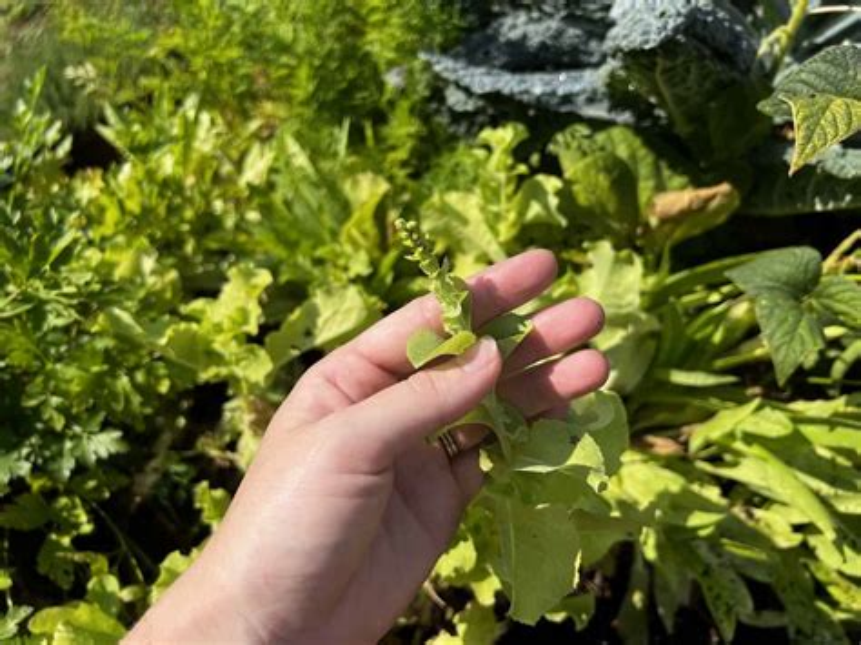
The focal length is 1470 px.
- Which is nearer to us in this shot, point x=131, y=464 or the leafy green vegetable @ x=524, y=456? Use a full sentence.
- Measured from the camera, the closer of point x=131, y=464 and the leafy green vegetable @ x=524, y=456 is the leafy green vegetable @ x=524, y=456.
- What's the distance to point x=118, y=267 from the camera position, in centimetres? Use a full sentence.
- The range from the camera to point x=118, y=267 is 71.4 cm.
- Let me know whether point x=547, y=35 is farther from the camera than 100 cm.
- no
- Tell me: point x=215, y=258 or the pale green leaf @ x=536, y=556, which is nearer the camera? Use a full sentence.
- Of point x=215, y=258 and the pale green leaf @ x=536, y=556, the camera is closer to the pale green leaf @ x=536, y=556.
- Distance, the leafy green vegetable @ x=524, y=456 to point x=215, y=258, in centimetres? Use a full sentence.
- Taking depth into account, the leafy green vegetable @ x=524, y=456 and point x=215, y=258 are 31.0 cm apart.
